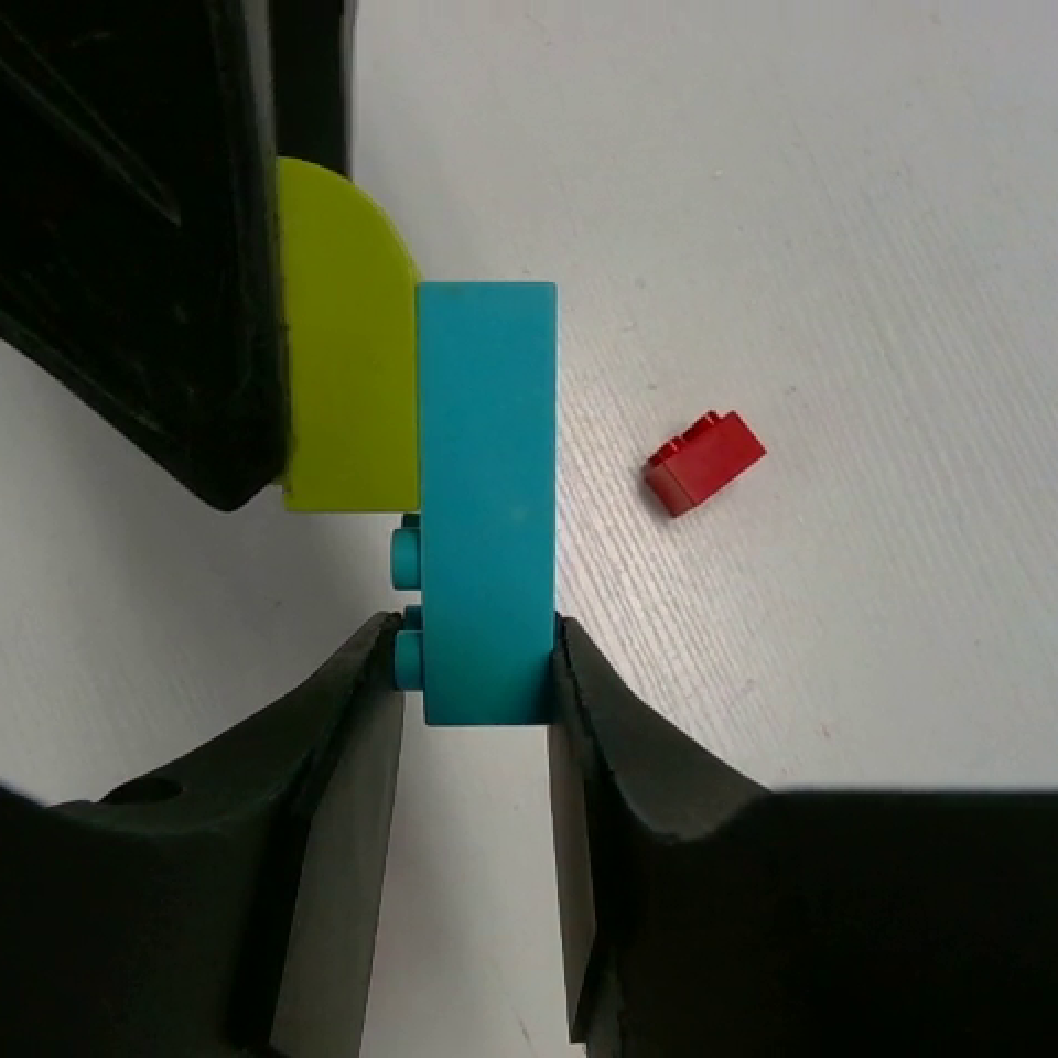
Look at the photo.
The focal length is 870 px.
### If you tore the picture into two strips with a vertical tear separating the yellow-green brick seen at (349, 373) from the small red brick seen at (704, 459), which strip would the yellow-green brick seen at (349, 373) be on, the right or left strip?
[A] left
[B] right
[A]

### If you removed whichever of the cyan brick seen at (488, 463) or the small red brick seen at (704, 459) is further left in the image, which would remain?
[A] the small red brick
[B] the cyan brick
[A]

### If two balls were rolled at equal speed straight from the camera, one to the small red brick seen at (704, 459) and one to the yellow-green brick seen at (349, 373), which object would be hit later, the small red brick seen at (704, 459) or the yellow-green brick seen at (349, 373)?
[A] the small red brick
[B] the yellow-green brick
[A]

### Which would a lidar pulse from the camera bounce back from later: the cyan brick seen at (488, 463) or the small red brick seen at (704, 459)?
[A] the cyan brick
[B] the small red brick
[B]

